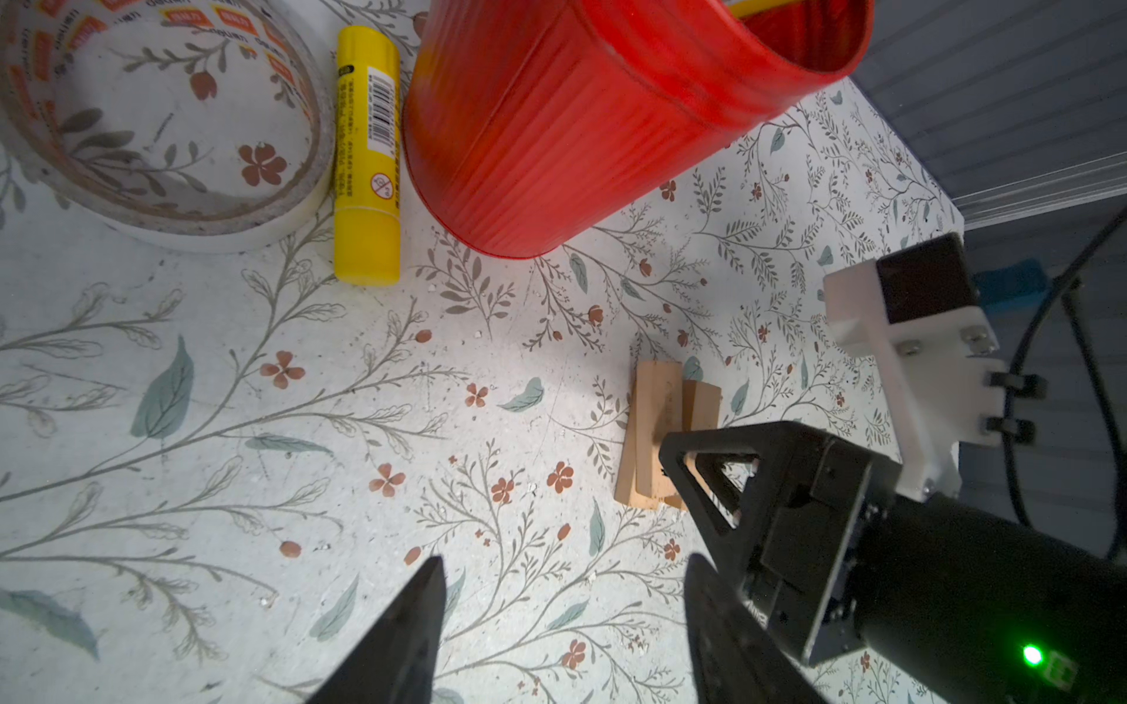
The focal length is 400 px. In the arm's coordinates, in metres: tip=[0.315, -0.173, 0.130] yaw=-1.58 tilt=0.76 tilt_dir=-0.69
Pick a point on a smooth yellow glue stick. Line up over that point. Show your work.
Smooth yellow glue stick: pixel (365, 165)
Spot straight below the gripper: (436, 484)
Error right in the picture: about -0.038 m
Error up in the picture: about 0.129 m
Picture right, in the arm's axes = (cos(yaw), sin(yaw)) = (cos(-1.58), sin(-1.58)) = (-0.009, -1.000)
Picture up, in the arm's axes = (-sin(yaw), cos(yaw)) = (1.000, -0.009)
Move = error right * picture right + error up * picture up = -0.038 * (-0.009, -1.000) + 0.129 * (1.000, -0.009) = (0.129, 0.037) m
New position = tip + move = (0.315, -0.173) + (0.129, 0.037) = (0.444, -0.136) m
Distance to move = sqrt(0.129^2 + 0.037^2) = 0.134 m
Lined up already (within 0.02 m)? 0.134 >= 0.02, so no
